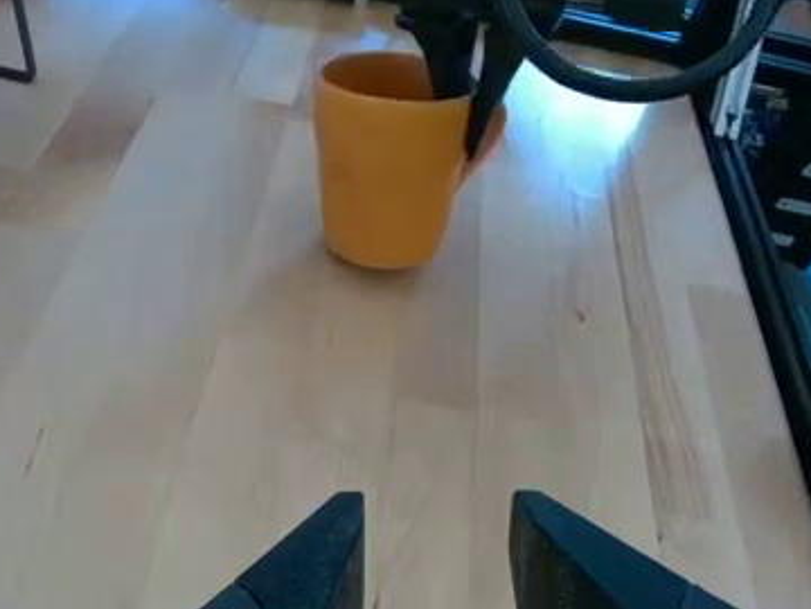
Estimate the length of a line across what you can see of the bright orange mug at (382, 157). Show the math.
Physical size: about 8.5 cm
Endpoints: (316, 121), (452, 196)
Size in the image = sqrt((452 - 316)^2 + (196 - 121)^2) = 155 px
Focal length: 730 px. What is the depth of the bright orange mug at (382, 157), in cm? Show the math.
Depth = focal length * physical size / size in the image = 730 * 8.5 / 155 = 40.0 cm
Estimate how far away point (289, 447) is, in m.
0.362
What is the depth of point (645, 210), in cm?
53.9
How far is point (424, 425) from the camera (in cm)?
38.5
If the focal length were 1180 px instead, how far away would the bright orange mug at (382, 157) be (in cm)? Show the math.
Depth = focal length * physical size / size in the image = 1180 * 8.5 / 155 = 64.7 cm
